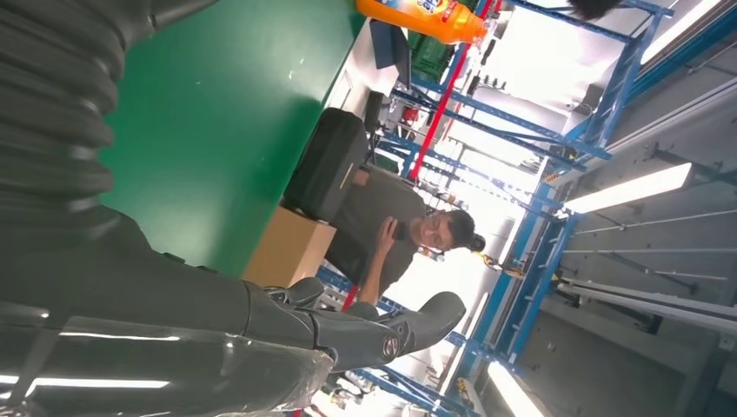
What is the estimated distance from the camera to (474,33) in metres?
0.77

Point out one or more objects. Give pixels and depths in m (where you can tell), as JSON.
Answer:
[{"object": "cardboard box", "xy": [288, 248]}, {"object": "person", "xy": [395, 229]}, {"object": "green worktop", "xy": [226, 114]}, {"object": "black case", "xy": [326, 174]}, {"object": "orange bottle", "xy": [426, 17], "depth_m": 0.748}]

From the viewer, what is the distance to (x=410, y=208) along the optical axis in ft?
5.82

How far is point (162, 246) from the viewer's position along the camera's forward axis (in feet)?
1.79
